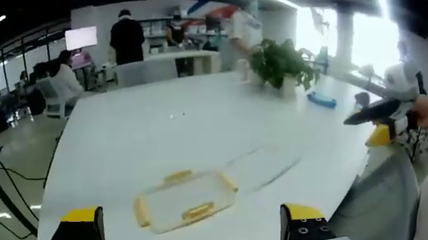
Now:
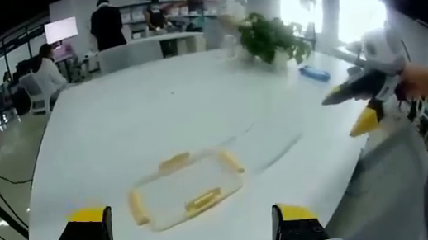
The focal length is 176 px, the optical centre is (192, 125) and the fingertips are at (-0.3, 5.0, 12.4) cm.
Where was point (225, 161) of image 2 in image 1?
[221, 180]
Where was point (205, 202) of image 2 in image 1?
[199, 213]
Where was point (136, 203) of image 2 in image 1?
[140, 208]
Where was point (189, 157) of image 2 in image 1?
[191, 174]
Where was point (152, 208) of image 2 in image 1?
[153, 214]
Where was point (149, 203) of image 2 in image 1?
[151, 209]
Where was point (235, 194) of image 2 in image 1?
[228, 208]
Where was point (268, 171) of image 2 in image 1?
[262, 191]
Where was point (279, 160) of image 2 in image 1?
[273, 182]
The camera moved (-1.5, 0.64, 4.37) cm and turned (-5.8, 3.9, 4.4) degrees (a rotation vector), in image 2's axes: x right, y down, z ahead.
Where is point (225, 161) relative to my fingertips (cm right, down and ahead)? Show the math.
Match in image 1: (221, 180)
Lens distortion: too large to triangulate
Depth by eye ≈ 33.3 cm
Right of the camera ≈ 6.4 cm
Down from the camera ≈ 6.9 cm
From the fingertips = (right, down, depth) - fingertips = (6.4, 6.9, 33.3) - (-0.3, 5.0, 12.4) = (6.7, 1.9, 20.9) cm
Is that point where the fingertips would close? no
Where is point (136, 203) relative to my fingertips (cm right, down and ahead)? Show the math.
Match in image 1: (140, 208)
Lens distortion: too large to triangulate
Depth by eye ≈ 26.4 cm
Right of the camera ≈ -9.3 cm
Down from the camera ≈ 13.0 cm
From the fingertips = (right, down, depth) - fingertips = (-9.3, 13.0, 26.4) - (-0.3, 5.0, 12.4) = (-9.0, 8.0, 14.0) cm
Is that point where the fingertips would close? no
